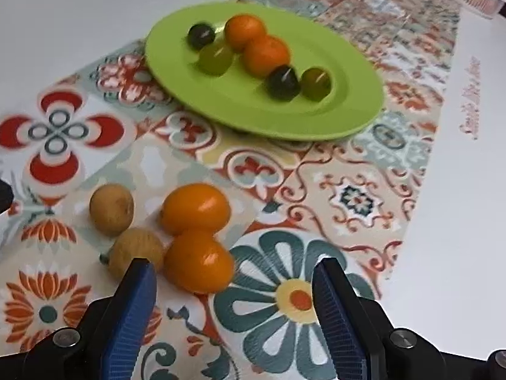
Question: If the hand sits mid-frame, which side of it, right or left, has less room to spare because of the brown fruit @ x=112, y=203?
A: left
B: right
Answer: A

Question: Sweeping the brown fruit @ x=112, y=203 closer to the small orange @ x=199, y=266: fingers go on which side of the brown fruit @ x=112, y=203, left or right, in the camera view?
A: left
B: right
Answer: A

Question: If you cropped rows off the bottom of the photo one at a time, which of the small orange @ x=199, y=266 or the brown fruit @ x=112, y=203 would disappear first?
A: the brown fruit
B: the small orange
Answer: B

